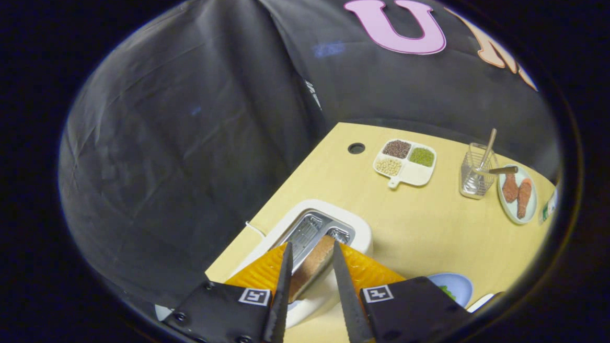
* **the pale wooden table at <424, 225> distance from viewpoint (cm):** 26.9
* **closer to viewer point <263, 102> vs the black cloth wall at <194, 130>:** black cloth wall at <194, 130>
* **distant one of point <252, 195>, point <451, 231>:** point <252, 195>
* **camera depth of point <440, 147> (cm):** 39.1
* **farther one between point <331, 119> and point <450, 137>:** point <331, 119>
